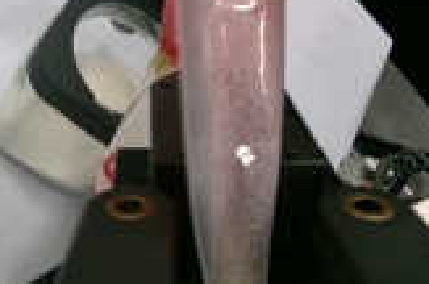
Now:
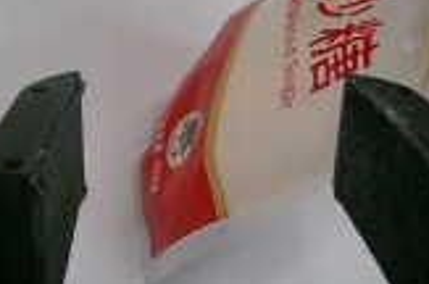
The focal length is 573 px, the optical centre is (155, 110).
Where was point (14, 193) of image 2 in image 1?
on the gripper
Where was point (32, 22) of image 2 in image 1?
out of view
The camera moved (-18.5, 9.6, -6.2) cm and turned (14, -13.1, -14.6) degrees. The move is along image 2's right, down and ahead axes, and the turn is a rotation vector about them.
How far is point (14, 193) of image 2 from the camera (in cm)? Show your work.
Same point in image 1: it moves with the camera, so can't triangulate
Depth by eye ≈ 7.5 cm
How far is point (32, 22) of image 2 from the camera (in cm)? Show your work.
Same point in image 1: out of view, so can't triangulate
Depth by eye ≈ 24.7 cm
